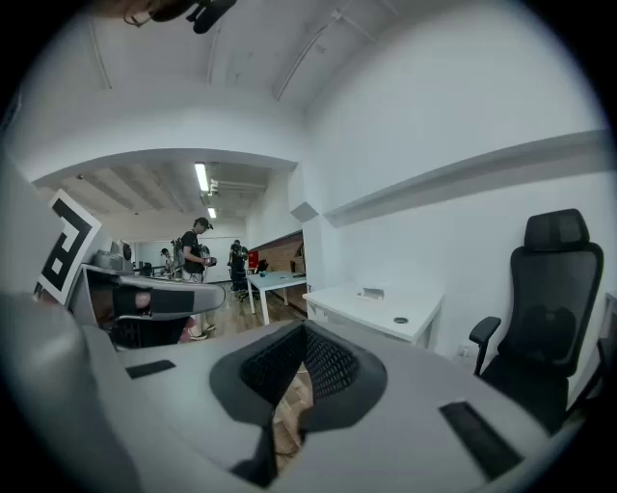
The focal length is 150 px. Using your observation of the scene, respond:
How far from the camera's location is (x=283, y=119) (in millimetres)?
1536

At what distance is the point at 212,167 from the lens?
2616 mm

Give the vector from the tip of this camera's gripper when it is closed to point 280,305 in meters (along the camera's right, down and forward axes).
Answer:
(-0.596, 1.214, 2.843)

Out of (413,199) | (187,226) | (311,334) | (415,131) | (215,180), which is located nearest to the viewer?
(311,334)

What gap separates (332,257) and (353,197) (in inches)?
26.86

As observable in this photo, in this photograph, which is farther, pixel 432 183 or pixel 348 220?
pixel 348 220

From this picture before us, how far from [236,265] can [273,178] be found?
8.907 feet

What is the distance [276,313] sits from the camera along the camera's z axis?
8.366ft

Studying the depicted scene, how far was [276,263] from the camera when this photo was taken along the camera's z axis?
10.967ft

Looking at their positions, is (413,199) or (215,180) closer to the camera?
(413,199)

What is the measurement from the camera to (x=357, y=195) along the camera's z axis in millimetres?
1136

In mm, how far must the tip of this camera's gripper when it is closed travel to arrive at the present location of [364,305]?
805

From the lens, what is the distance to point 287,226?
247.6 cm

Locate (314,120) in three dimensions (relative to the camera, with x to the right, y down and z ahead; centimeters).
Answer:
(8.2, -161.1, 152.2)

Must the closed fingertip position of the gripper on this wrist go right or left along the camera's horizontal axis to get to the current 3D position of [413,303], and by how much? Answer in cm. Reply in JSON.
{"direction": "right", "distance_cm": 58.2}

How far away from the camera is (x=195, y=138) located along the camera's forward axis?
1054mm

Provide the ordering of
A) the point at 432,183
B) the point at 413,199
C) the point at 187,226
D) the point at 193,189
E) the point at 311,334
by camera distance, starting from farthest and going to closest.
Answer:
the point at 187,226 → the point at 193,189 → the point at 413,199 → the point at 432,183 → the point at 311,334

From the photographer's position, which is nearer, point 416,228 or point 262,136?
point 416,228

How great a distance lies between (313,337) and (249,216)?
229.82 inches

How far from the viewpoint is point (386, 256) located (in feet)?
3.65

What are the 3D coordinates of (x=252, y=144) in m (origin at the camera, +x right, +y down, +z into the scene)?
(-0.610, -1.105, 1.336)

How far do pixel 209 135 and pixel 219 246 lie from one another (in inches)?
197.12

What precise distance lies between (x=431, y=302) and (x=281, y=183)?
2741mm

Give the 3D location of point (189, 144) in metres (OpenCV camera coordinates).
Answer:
(-1.186, -1.016, 1.032)

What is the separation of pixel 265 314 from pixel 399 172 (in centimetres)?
191.9

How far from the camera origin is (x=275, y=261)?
3.40 meters

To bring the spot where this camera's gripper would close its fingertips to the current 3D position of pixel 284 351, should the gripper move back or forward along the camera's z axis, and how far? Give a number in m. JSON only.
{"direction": "back", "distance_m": 0.026}
